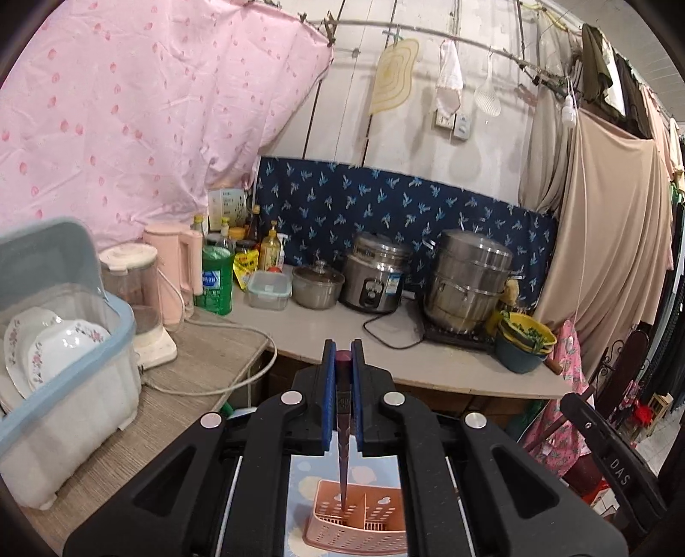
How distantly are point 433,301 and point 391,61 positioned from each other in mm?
984

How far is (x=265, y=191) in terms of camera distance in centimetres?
115.5

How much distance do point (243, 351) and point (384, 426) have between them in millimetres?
568

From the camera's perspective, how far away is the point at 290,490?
324mm

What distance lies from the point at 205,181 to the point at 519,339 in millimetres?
1225

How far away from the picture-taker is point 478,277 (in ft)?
2.457

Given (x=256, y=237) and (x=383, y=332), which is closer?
(x=383, y=332)

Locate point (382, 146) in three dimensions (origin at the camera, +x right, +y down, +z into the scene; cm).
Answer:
(18.2, -60.8, 110.5)

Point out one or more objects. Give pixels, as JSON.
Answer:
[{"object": "dark chopstick", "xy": [343, 429]}]

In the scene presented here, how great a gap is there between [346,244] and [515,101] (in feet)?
3.919

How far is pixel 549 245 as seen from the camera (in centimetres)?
95.4

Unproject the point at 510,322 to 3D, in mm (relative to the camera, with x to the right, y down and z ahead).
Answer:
(559, 150, 746)

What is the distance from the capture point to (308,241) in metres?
1.222

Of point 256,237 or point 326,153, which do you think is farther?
point 326,153

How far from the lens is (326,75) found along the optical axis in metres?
1.017

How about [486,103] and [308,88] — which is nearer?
[486,103]

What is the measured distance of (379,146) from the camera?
1107 mm

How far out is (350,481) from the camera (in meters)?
0.359
